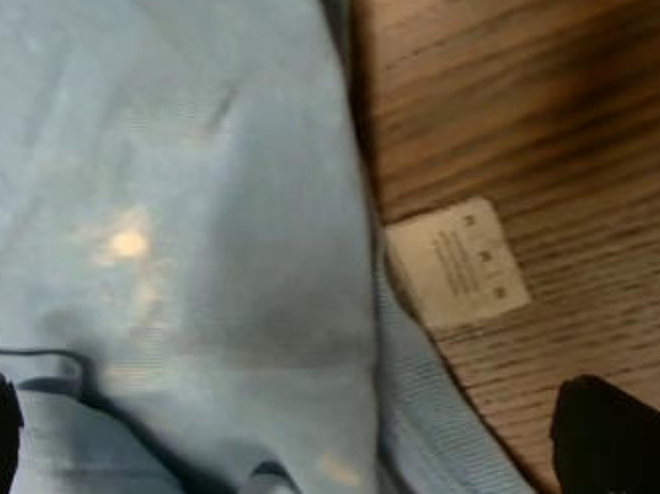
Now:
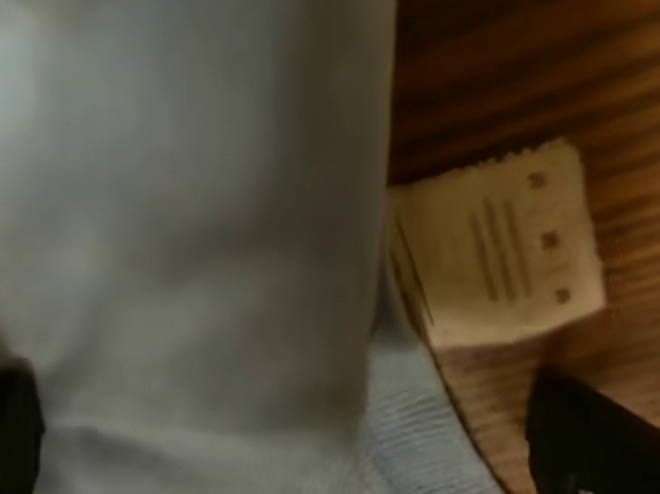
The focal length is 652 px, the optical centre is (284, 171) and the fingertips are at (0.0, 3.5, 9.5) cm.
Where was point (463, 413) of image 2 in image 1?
[455, 375]
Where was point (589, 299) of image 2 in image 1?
[517, 295]
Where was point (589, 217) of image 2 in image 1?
[506, 241]
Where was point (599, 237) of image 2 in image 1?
[516, 254]
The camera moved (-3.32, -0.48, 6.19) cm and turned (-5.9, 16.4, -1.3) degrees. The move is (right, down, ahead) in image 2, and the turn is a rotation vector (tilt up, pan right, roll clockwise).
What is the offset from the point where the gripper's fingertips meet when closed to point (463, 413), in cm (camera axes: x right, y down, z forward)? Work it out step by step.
Same point in image 1: (455, 375)
Lens distortion: small
Without the rotation = (455, 375) rotated by (5.9, -16.4, 1.3) degrees = (259, 299)
Shift in x = 259 − 463 = -204 px
Pixels from centre = 259 − 284 = -25 px
Depth = (focal length × move right − pixels from centre × move ahead) ÷ shift = (652 × (-3.32) − (-25) × 6.19) ÷ (-204) = (-2164.64 − (-154.75)) ÷ (-204) = -2009.89 ÷ (-204) = 9.9 cm
Right of the camera = (x − centre x) × depth ÷ focal length = (463 − 284) × 9.9 ÷ 652 = 2.7 cm
Down from the camera = (y − centre y) × depth ÷ focal length = (413 − 171) × 9.9 ÷ 652 = 3.7 cm
Offset = (right, down, depth) − fingertips = (2.7, 3.7, 9.9) − (0.0, 3.5, 9.5) = (2.7, 0.2, 0.4) cm
Would the fingertips close on that exact spot? maybe
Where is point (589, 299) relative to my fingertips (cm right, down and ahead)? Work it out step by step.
Same point in image 1: (517, 295)
Lens distortion: small
Without the rotation = (517, 295) rotated by (5.9, -16.4, 1.3) degrees = (317, 224)
Shift in x = 317 − 589 = -272 px
Pixels from centre = 317 − 284 = 33 px
Depth = (focal length × move right − pixels from centre × move ahead) ÷ shift = (652 × (-3.32) − 33 × 6.19) ÷ (-272) = (-2164.64 − 204.27) ÷ (-272) = -2368.91 ÷ (-272) = 8.7 cm
Right of the camera = (x − centre x) × depth ÷ focal length = (589 − 284) × 8.7 ÷ 652 = 4.1 cm
Down from the camera = (y − centre y) × depth ÷ focal length = (299 − 171) × 8.7 ÷ 652 = 1.7 cm
Offset = (right, down, depth) − fingertips = (4.1, 1.7, 8.7) − (0.0, 3.5, 9.5) = (4.1, -1.8, -0.8) cm
Would the fingertips close on that exact spot? no
